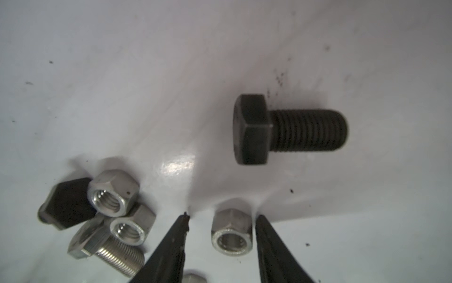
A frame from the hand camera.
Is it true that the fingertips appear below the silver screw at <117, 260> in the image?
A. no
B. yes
A. no
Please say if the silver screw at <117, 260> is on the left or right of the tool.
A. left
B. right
A. left
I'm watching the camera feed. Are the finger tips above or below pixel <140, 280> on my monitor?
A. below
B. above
B. above
